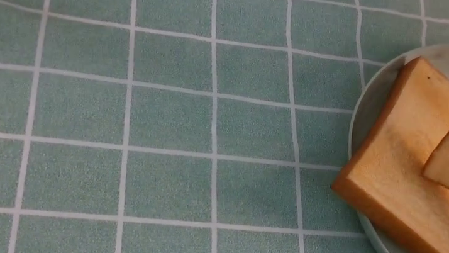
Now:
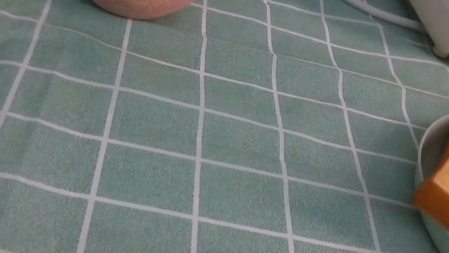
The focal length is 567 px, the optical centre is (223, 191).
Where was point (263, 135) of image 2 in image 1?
[195, 105]
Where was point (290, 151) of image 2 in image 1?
[223, 121]
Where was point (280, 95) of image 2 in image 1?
[219, 45]
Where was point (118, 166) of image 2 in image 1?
[42, 169]
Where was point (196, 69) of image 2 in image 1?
[126, 23]
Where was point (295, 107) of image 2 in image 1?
[234, 61]
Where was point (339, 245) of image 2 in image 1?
[262, 225]
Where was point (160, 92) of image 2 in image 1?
[87, 66]
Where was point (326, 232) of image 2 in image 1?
[251, 212]
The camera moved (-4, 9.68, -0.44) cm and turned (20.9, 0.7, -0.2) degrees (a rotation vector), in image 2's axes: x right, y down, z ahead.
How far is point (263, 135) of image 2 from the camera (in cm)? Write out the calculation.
In image 1: (195, 105)
Lens distortion: small
Without the rotation = (195, 105) rotated by (-20.9, -0.7, 0.2) degrees = (188, 314)
Shift in y = 314 - 135 = 179 px
Pixels from centre = 314 - 191 = 123 px
Depth = (focal length · move down - pixels from centre · move ahead) / shift = (567 · 9.68 - 123 · (-0.44)) / 179 = (5488.56 - (-54.12)) / 179 = 5542.68 / 179 = 31.0 cm
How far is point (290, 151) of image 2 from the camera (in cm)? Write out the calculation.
In image 1: (223, 121)
Lens distortion: small
Without the rotation = (223, 121) rotated by (-20.9, -0.7, 0.2) degrees = (216, 331)
Shift in y = 331 - 151 = 180 px
Pixels from centre = 331 - 191 = 140 px
Depth = (focal length · move down - pixels from centre · move ahead) / shift = (567 · 9.68 - 140 · (-0.44)) / 180 = (5488.56 - (-61.6)) / 180 = 5550.16 / 180 = 30.8 cm
